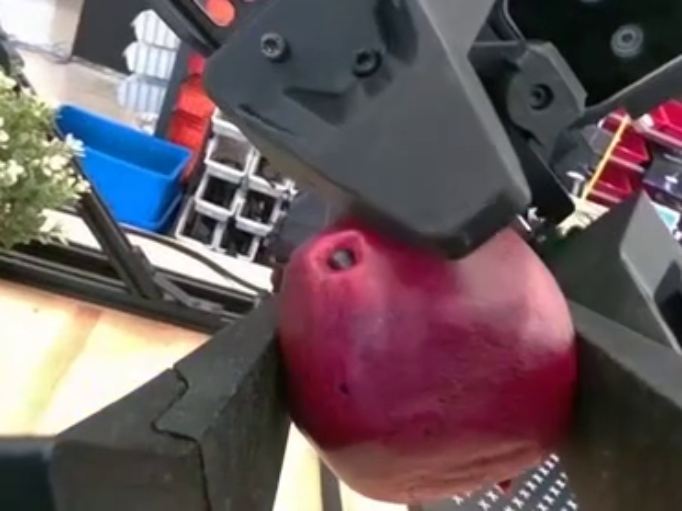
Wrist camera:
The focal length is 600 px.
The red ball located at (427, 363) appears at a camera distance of eight centimetres.
